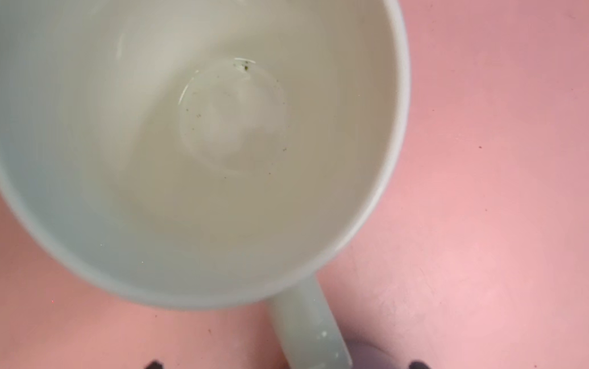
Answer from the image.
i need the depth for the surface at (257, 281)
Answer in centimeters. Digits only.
7.7

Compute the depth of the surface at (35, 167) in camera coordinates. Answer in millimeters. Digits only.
75

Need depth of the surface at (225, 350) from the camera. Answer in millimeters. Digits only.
180

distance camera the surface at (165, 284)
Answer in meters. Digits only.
0.076

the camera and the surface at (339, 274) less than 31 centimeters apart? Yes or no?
Yes.

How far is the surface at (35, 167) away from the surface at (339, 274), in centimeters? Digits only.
13.5

